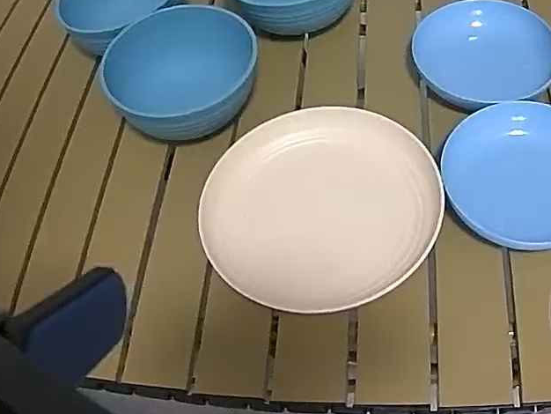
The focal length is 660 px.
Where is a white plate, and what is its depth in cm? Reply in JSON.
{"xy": [322, 210], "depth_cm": 52.1}
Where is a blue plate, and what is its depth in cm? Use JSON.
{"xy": [527, 174], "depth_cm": 51.6}
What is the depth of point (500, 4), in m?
0.626
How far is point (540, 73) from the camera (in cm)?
58.2
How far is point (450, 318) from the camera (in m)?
0.456
